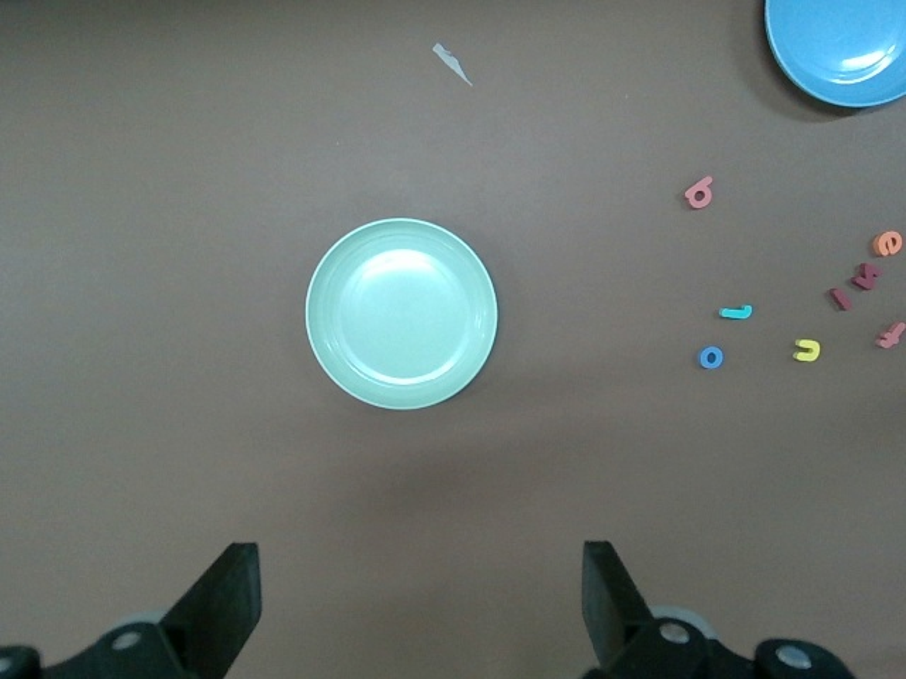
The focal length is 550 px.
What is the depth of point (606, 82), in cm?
56.2
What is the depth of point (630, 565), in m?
0.631
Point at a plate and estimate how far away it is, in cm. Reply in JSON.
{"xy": [401, 304], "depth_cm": 58.4}
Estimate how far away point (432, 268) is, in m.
0.579
